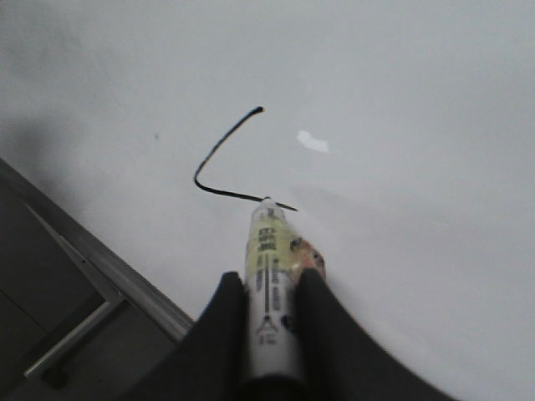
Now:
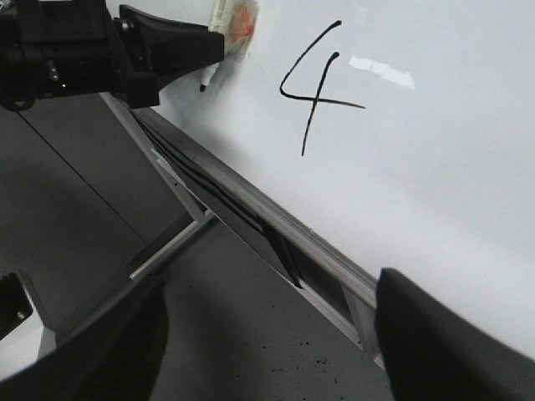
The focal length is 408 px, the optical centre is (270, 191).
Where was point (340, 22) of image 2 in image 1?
[262, 108]
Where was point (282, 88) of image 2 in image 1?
[196, 179]
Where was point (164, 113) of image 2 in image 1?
[55, 197]
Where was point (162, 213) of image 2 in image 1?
[67, 295]
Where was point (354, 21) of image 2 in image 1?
[278, 109]
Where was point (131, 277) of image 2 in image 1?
[26, 375]
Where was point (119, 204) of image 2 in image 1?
[13, 288]
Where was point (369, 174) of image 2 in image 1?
hidden
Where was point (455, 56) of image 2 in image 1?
[398, 157]
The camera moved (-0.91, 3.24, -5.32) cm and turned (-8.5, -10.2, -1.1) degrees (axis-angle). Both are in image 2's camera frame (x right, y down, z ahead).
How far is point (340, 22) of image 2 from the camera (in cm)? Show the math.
Match in image 1: (262, 108)
Lens distortion: small
Corrected for the turn = (262, 108) rotated by (8.5, 10.2, 1.1) degrees = (339, 41)
Shift in y = 41 - 22 = 19 px
Pixels from centre = 41 - 191 = -150 px
Depth = (focal length · move down - pixels from centre · move ahead) / shift = (408 · 3.24 - (-150) · (-5.32)) / 19 = (1321.92 - 798) / 19 = 523.92 / 19 = 27.6 cm
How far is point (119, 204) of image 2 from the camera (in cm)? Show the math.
Match in image 1: (13, 288)
Lens distortion: small
Corrected for the turn = (13, 288) rotated by (8.5, 10.2, 1.1) degrees = (108, 216)
Shift in y = 216 - 204 = 12 px
Pixels from centre = 216 - 191 = 25 px
Depth = (focal length · move down - pixels from centre · move ahead) / shift = (408 · 3.24 - 25 · (-5.32)) / 12 = (1321.92 - (-133)) / 12 = 1454.92 / 12 = 121.2 cm
